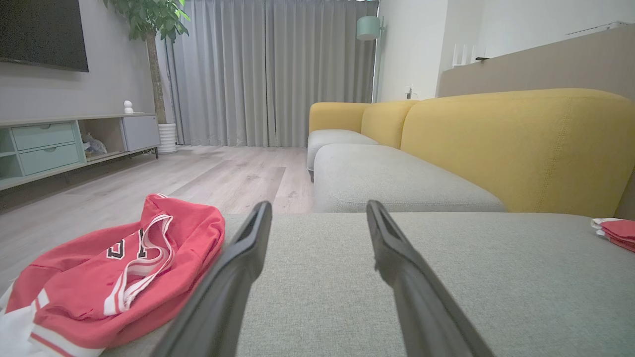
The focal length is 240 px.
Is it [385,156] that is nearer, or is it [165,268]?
[165,268]

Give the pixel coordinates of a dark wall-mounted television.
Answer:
(39,29)

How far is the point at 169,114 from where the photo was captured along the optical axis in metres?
3.53

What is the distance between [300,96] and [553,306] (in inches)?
145.99

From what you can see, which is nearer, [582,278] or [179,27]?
[582,278]

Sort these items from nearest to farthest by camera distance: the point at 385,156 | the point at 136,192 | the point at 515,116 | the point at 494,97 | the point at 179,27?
the point at 515,116 → the point at 494,97 → the point at 385,156 → the point at 136,192 → the point at 179,27

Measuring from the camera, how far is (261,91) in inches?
139.84

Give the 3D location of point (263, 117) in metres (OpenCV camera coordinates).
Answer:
(-0.812, -1.081, 3.655)

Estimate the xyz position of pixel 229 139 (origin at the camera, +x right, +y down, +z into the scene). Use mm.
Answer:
(-1351, -764, 3711)

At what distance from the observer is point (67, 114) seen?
6.403ft

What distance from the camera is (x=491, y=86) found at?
4.205 feet

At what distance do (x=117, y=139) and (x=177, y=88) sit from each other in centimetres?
165.4

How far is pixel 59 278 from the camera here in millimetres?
256

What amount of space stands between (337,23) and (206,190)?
3020 mm

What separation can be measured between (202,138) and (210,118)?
32.8 centimetres

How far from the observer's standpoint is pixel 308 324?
0.790 ft

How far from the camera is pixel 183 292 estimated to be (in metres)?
0.25

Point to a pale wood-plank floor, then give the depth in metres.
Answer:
(223, 173), 2.206 metres

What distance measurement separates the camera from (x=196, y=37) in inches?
130.31
